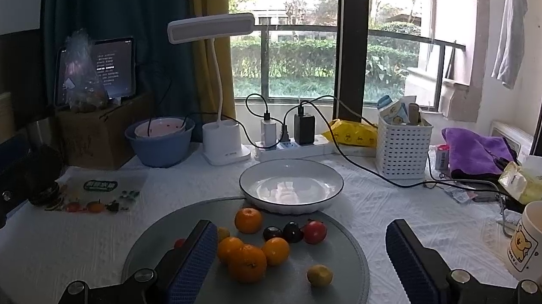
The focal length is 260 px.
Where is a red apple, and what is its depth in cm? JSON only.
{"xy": [315, 232], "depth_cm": 33.1}
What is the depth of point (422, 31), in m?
2.123
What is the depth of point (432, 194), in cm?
45.0
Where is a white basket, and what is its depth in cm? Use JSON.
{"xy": [404, 150], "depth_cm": 48.5}
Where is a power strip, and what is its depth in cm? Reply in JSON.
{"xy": [293, 145], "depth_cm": 61.0}
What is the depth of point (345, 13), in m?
0.590
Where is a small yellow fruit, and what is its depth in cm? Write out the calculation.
Position in the image: (319, 274)
Opposite edges: (306, 276), (333, 276)
Size in pixels = 333 - 306 = 27 px
Real size ≈ 2.9 cm
Depth = focal length × real size / size in pixels = 260 × 2.9 / 27 = 27.9 cm
